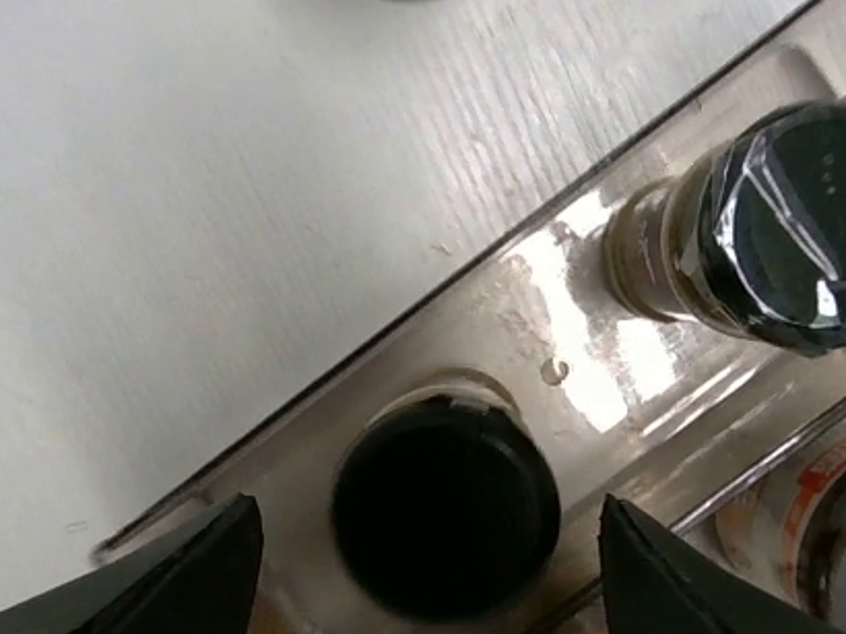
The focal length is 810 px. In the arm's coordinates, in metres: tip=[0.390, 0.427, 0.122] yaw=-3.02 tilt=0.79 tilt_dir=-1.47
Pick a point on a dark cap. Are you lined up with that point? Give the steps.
Dark cap: at (446, 494)
Going straight down, the gripper lands at: (428, 515)
Error right in the picture ~ 0.004 m
Error up in the picture ~ 0.006 m
Picture right, in the arm's axes = (cos(yaw), sin(yaw)) = (cos(-3.02), sin(-3.02)) = (-0.993, -0.121)
Picture up, in the arm's axes = (-sin(yaw), cos(yaw)) = (0.121, -0.993)
Move = error right * picture right + error up * picture up = 0.004 * (-0.993, -0.121) + 0.006 * (0.121, -0.993) = (-0.003, -0.006) m
Target = tip + move = (0.390, 0.427) + (-0.003, -0.006) = (0.387, 0.421) m
Distance to move = sqrt((-0.003)**2 + (-0.006)**2) = 0.007 m
Lined up (within 0.02 m)? 0.007 < 0.02, so yes
